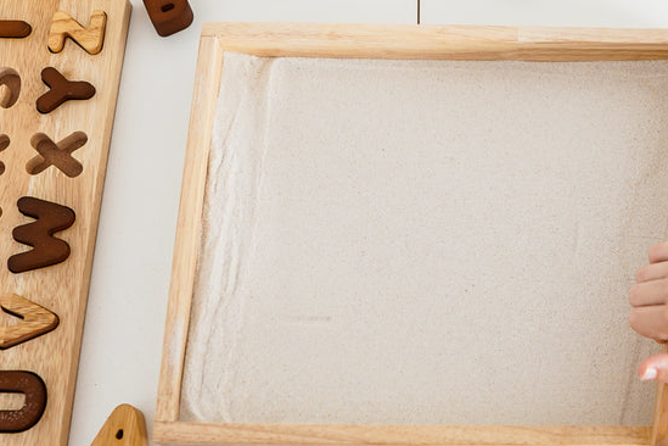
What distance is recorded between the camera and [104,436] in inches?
27.5

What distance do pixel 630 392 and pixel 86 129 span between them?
481 millimetres

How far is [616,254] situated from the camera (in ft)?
2.19

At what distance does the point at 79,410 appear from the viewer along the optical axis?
72 cm

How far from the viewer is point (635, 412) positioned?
0.64 meters

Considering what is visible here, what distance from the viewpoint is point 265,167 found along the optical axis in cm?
73

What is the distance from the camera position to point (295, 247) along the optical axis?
71 cm

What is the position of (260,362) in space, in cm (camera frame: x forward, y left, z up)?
(68, 5, -10)

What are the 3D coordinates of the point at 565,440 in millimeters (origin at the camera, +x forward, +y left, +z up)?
(612, -158, -147)

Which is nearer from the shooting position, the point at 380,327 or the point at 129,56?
the point at 380,327

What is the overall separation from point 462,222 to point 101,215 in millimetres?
294

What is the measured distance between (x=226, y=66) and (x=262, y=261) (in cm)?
16

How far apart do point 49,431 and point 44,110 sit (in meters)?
0.25

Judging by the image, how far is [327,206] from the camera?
2.35 feet

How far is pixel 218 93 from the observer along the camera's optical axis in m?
0.74

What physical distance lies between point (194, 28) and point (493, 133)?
0.94 ft

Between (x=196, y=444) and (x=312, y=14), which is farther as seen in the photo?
(x=312, y=14)

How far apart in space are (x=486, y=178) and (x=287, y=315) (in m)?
0.18

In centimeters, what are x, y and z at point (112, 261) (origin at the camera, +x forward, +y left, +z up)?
(76, 17, -3)

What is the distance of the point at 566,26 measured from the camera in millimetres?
737
